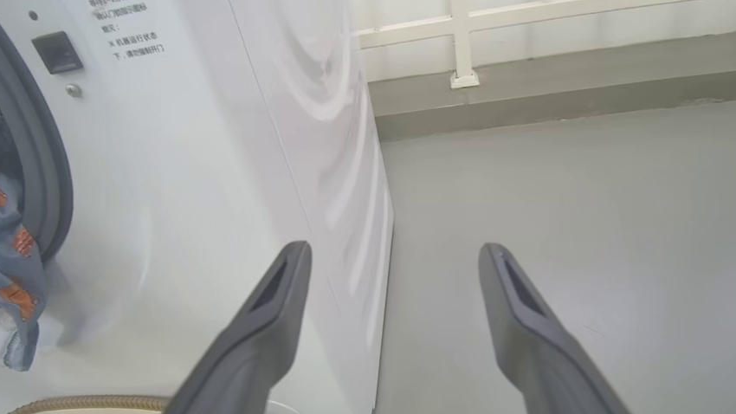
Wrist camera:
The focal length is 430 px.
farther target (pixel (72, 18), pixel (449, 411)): Pixel (449, 411).
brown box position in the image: Brown box not found.
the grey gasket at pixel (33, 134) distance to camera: 28.7 centimetres.
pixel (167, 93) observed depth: 23.9 centimetres.
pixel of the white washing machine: (219, 134)
